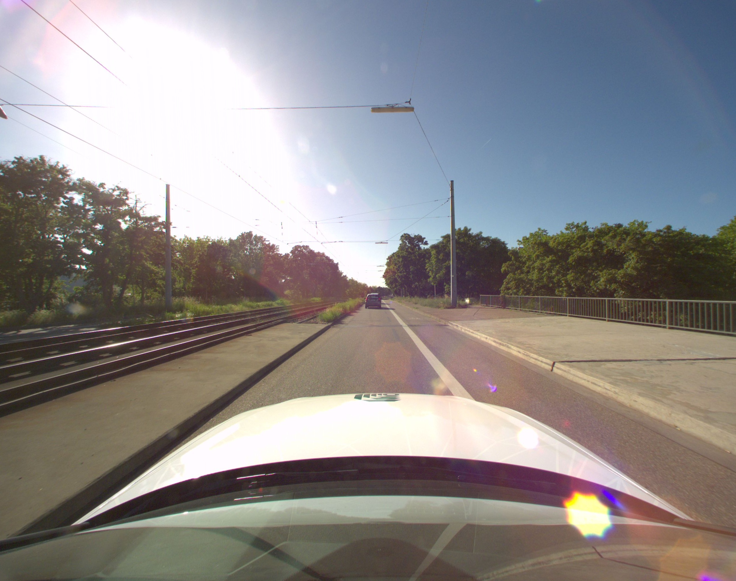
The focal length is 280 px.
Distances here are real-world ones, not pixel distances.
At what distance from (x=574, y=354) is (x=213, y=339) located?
8.84 m

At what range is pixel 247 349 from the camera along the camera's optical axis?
22.2ft

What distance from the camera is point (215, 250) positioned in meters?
42.1

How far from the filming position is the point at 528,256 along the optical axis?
79.2 feet

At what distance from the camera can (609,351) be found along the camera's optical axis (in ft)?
19.9

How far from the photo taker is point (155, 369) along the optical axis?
4.97 metres

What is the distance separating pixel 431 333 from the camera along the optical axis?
10184 millimetres

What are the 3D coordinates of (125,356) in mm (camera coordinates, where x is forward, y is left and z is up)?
(5970, 5362, -1454)

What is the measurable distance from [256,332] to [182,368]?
4290 mm

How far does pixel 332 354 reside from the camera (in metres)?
6.83

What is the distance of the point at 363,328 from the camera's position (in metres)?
11.6

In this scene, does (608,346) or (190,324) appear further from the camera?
(190,324)

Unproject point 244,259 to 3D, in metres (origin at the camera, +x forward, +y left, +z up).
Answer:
(54.30, 25.28, 5.78)

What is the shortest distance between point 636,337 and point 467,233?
2992 centimetres

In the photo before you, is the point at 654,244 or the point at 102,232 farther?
the point at 102,232

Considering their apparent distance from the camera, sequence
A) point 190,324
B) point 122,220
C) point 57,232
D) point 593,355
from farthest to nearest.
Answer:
point 122,220 > point 57,232 > point 190,324 > point 593,355

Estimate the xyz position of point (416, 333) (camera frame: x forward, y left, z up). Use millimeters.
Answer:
(10124, -1579, -1632)

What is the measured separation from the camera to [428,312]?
19949 millimetres

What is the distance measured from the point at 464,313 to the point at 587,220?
90.2 ft

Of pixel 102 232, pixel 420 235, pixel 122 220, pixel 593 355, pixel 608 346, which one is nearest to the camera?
pixel 593 355

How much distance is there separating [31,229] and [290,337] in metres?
20.9

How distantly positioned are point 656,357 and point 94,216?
26474 mm
